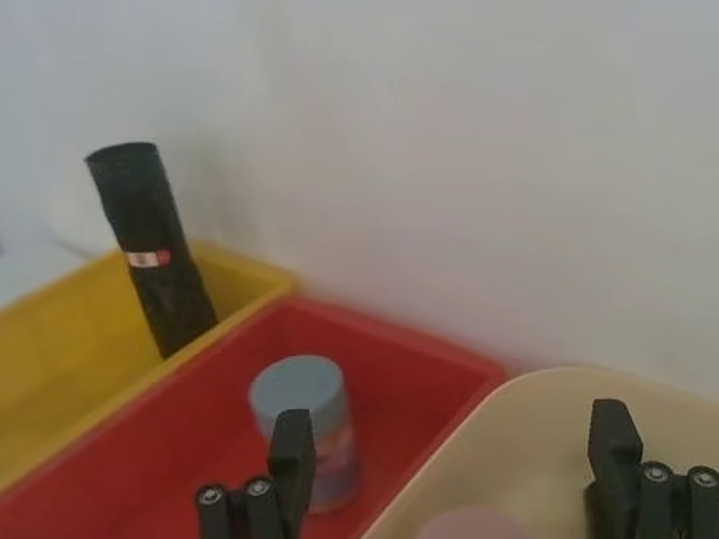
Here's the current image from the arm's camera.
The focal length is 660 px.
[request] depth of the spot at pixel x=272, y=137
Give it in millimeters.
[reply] About 430mm from the camera.
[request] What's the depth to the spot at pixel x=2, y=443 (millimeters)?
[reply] Maybe 459mm.
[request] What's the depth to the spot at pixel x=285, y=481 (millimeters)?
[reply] Approximately 154mm.
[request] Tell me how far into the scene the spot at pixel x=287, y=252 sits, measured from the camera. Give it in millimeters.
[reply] Around 476mm.
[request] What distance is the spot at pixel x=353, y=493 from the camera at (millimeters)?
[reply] About 368mm.
